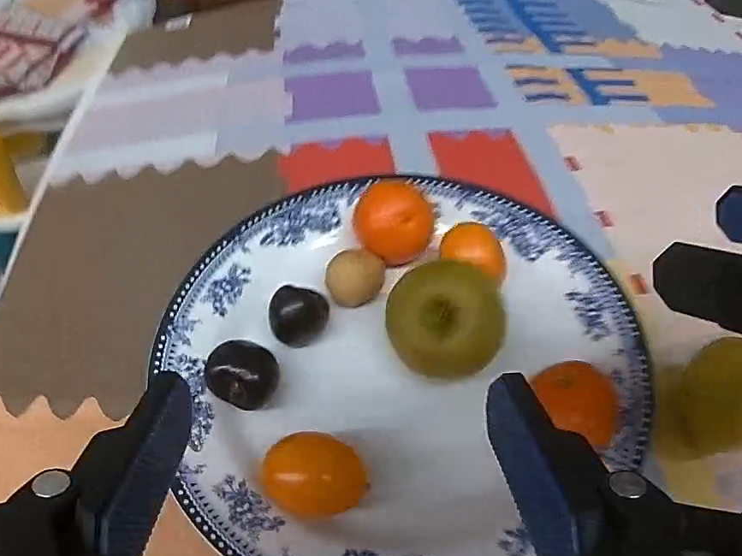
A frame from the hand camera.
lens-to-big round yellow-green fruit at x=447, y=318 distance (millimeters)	193
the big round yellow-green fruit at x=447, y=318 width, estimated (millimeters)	46
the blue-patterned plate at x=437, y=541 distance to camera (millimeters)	165
